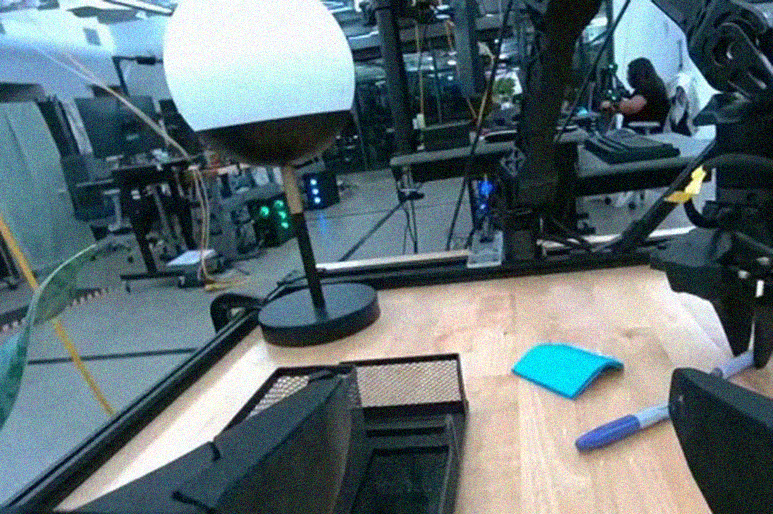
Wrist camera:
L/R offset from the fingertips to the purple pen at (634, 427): right 11.7 centimeters
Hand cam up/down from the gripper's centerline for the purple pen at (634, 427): down
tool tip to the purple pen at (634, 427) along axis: 23.1 centimeters
